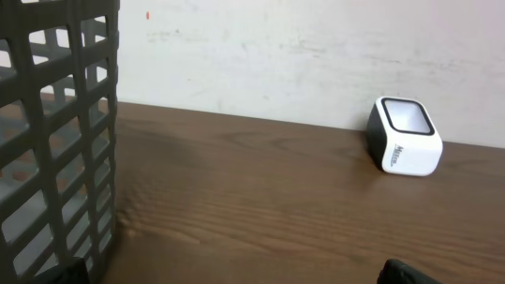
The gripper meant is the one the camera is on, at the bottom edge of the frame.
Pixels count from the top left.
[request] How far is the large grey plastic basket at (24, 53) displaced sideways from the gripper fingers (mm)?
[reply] Left: 81 mm
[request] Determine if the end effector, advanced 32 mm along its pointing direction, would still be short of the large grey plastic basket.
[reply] Yep
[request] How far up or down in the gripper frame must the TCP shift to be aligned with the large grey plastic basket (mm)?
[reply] Up: 60 mm
